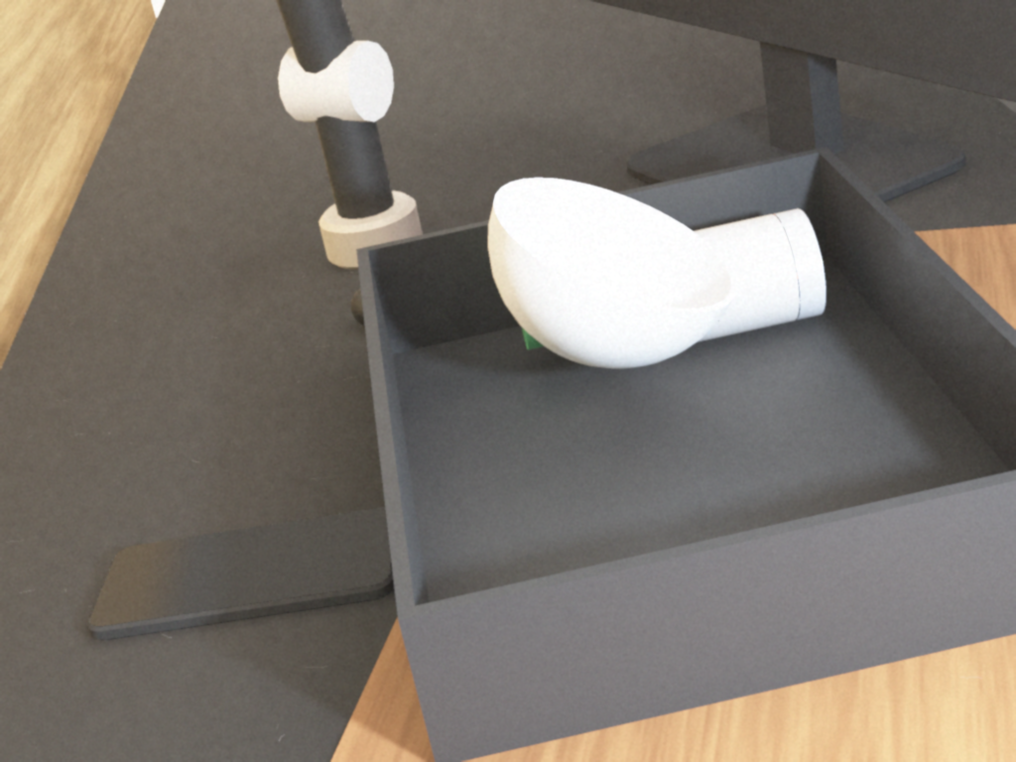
Input: Of the bowl located at 606,260 and the point at 748,545, which lies nearer to the camera?
Output: the point at 748,545
Input: Of the point at 710,3 and the point at 368,388, which lies nearer to the camera?
Output: the point at 368,388
Input: Of the point at 505,523 and the point at 318,132, which lies nearer to the camera?
Output: the point at 505,523
Input: Based on this photo, what's the distance between the bowl located at 606,260 and the point at 505,523 (m)?
Output: Somewhere around 0.182 m.
Input: From the camera's point of view, is the point at 919,444 more than 0.4 m away? Reply YES or NO.
Output: YES
